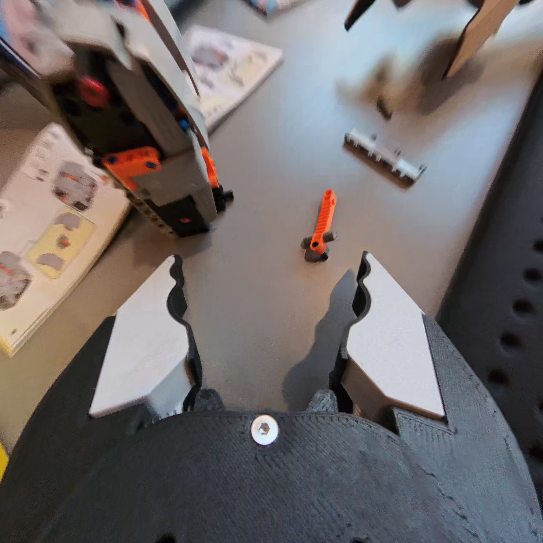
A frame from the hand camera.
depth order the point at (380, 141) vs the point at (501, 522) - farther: The point at (380, 141)
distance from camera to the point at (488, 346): 12.1 centimeters
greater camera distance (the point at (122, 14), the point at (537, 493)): The point at (537, 493)
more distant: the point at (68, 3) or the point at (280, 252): The point at (280, 252)
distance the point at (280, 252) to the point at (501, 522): 14.7 centimeters
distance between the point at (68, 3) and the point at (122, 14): 1.6 centimeters
